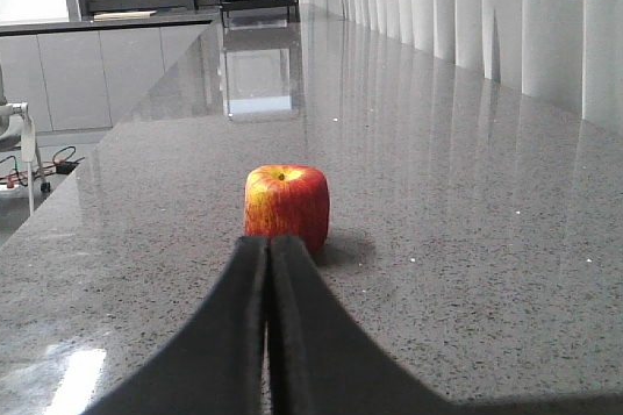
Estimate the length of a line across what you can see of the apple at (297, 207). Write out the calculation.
Actual span ≈ 6.2 cm
Opposite edges: (244, 204), (328, 209)
Span in the image = √((328 − 244)² + (209 − 204)²) = 84 px
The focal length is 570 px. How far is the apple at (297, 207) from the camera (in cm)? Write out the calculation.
Depth = focal length × actual span ÷ span in the image = 570 × 6.2 ÷ 84 = 42.1 cm
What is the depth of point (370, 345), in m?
0.082
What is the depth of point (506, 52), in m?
1.055
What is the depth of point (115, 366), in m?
0.326
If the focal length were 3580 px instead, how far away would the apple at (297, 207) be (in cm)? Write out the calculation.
Depth = focal length × actual span ÷ span in the image = 3580 × 6.2 ÷ 84 = 264.2 cm
